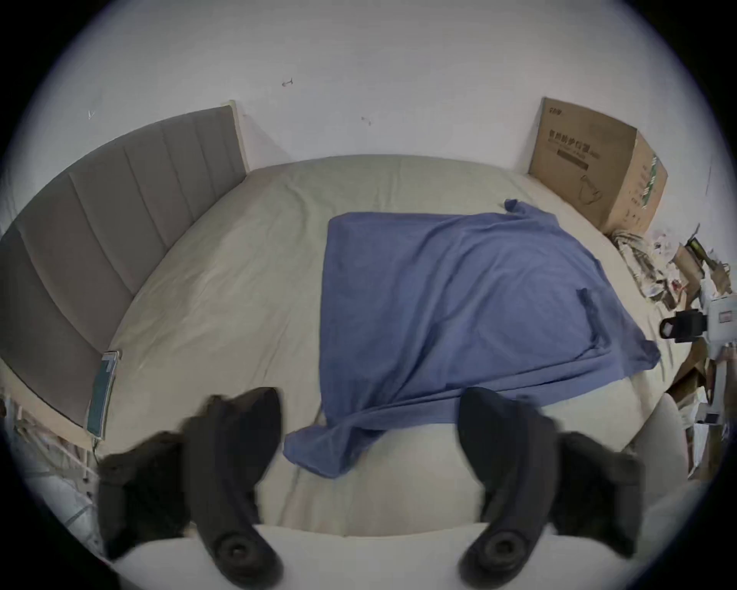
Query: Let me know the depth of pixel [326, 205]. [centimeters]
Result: 48.0
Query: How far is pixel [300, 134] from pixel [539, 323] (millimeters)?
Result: 1088
